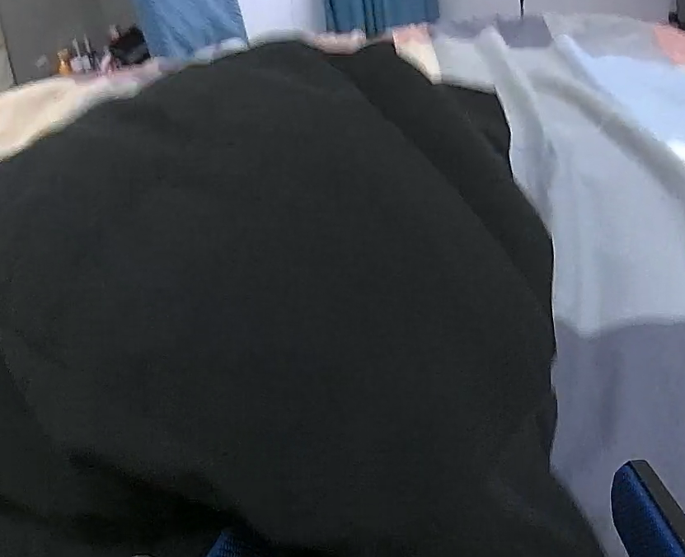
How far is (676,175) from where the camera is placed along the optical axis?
23.7 cm

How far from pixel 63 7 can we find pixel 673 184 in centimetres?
142.4

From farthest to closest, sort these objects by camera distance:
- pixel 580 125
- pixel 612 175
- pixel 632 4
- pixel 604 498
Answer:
1. pixel 632 4
2. pixel 580 125
3. pixel 612 175
4. pixel 604 498

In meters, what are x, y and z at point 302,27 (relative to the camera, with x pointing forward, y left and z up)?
(1.579, 0.166, 0.851)

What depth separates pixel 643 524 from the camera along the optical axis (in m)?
0.08

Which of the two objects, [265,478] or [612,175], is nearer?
[265,478]

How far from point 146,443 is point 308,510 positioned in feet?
0.11

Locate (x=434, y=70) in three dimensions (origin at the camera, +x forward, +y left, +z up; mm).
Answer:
(460, -82, 204)

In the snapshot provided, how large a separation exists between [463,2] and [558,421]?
1980 millimetres

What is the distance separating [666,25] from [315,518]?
220.8cm

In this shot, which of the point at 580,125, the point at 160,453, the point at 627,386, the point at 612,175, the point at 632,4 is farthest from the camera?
the point at 632,4

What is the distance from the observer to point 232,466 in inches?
3.36

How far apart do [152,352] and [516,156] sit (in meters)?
0.27

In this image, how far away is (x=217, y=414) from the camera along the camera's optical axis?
3.45 inches

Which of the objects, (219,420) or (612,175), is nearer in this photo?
(219,420)

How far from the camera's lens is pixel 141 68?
0.78 meters

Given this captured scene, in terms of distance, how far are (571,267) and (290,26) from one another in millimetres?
1536

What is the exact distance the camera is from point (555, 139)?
0.996 feet

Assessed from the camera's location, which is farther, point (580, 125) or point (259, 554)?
point (580, 125)

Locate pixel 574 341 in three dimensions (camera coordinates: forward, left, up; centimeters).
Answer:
(17.8, -8.8, -2.3)

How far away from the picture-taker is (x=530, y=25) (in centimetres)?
54.9

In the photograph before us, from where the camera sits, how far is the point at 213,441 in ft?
0.28

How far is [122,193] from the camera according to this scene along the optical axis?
108mm
